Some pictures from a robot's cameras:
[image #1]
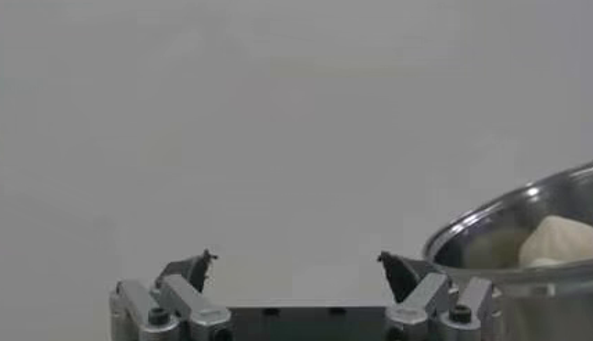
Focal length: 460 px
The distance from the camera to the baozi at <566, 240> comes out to 400 millimeters.
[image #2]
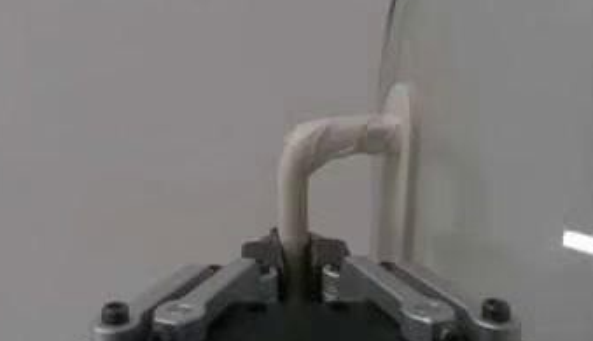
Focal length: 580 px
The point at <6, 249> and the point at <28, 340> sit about 94 millimeters from each other.
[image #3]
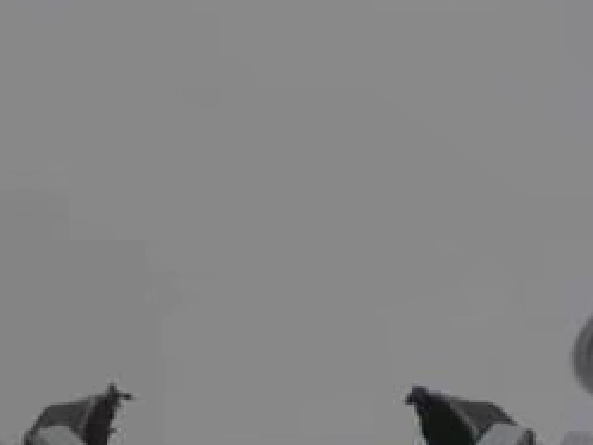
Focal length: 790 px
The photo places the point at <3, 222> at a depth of 539 millimeters.
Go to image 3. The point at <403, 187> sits 583 millimeters from the camera.
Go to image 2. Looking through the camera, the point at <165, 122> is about 534 millimeters away.
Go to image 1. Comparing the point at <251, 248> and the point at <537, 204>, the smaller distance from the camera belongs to the point at <537, 204>.
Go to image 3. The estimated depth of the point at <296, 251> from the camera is 573 millimeters.
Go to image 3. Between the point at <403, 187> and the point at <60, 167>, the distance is 248 millimeters.
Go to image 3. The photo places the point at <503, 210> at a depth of 595 millimeters.
